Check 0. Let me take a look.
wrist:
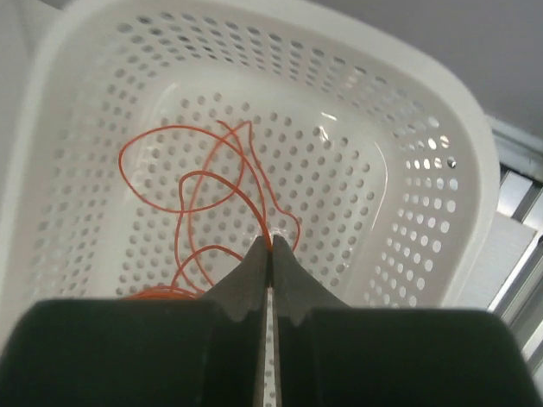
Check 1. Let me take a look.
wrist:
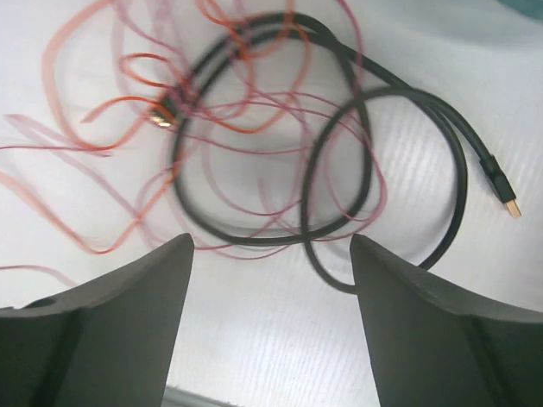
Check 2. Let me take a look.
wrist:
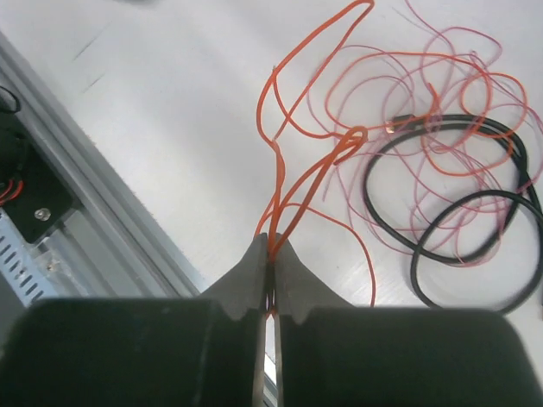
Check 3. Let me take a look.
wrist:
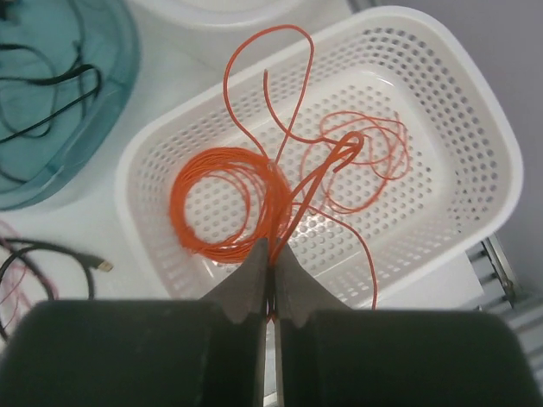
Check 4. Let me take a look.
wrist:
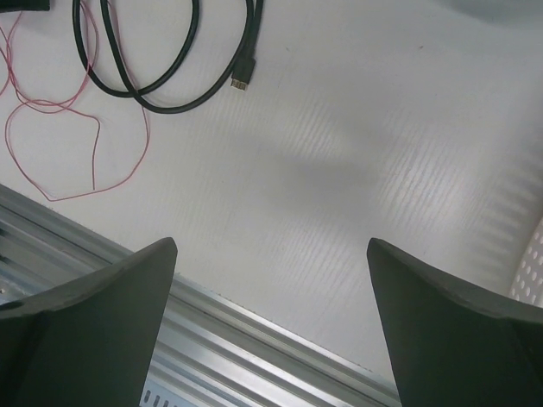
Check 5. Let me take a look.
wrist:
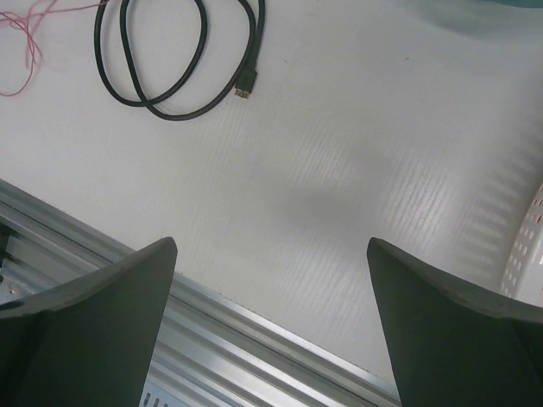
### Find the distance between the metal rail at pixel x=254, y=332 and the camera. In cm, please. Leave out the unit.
32.8

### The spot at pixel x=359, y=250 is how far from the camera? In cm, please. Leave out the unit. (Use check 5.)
29.5

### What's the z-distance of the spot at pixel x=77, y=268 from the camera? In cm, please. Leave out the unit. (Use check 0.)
24.4

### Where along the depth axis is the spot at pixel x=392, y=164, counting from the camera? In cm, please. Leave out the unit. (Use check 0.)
23.6

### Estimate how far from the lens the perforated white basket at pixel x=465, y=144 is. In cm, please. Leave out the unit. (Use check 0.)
15.8

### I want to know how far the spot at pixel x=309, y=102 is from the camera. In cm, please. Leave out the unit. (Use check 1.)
20.4

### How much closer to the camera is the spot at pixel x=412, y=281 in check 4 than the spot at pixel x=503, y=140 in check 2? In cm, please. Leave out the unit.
19.8

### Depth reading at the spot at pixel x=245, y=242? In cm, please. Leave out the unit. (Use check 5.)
32.0

